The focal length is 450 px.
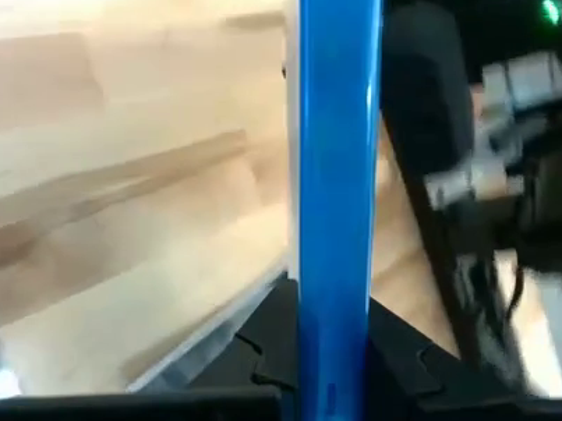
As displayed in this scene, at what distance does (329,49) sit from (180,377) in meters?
0.239

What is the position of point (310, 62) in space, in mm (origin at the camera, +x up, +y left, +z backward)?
(21, -4, -65)

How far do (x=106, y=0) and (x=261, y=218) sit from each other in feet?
0.524

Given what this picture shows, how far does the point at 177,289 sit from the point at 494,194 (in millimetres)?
278

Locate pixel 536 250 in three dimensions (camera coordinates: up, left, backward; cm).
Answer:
(-3.0, -19.4, -33.8)

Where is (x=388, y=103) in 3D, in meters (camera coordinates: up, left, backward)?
(0.039, -0.040, -0.168)

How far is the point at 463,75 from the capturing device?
16.1 cm

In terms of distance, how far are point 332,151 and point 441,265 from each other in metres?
0.376

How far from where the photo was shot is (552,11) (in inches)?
7.45

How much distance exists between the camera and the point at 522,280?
1.562 ft

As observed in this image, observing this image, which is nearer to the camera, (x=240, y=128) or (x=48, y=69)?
(x=48, y=69)

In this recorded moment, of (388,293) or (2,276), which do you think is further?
(388,293)

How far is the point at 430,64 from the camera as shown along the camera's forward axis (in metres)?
0.153

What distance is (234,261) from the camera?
0.292 metres

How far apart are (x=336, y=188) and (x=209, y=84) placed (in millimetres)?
249

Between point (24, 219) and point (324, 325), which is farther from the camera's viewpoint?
point (24, 219)

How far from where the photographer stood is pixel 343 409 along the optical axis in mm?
75

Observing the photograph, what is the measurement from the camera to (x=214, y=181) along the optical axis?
29.0 cm

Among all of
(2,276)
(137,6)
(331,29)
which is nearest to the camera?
(331,29)

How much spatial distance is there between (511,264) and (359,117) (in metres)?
0.471

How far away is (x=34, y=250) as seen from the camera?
0.735 feet

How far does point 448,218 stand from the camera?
399 millimetres

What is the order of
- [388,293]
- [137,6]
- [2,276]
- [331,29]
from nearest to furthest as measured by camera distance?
1. [331,29]
2. [2,276]
3. [137,6]
4. [388,293]
